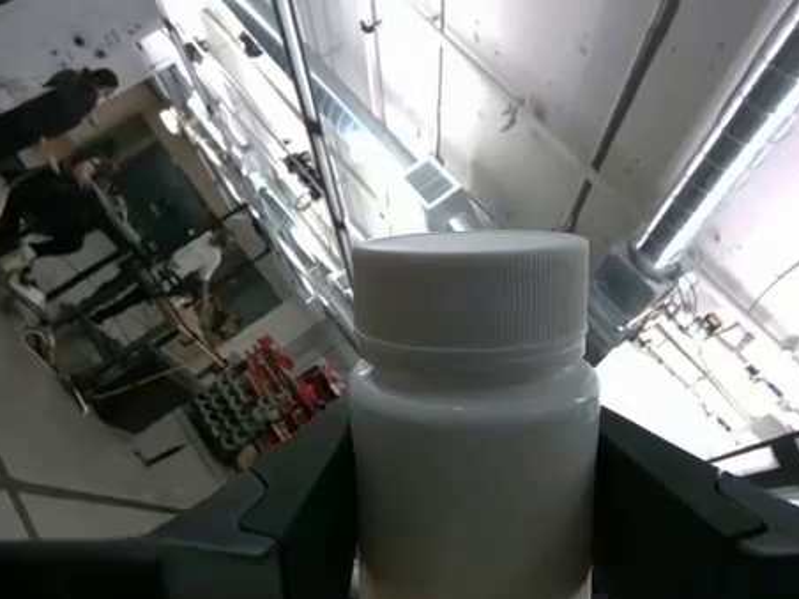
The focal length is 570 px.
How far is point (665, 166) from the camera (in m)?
2.543
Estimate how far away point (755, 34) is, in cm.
189.8
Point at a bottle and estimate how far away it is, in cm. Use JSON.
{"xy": [471, 424], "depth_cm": 7.6}
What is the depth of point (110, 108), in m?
4.919
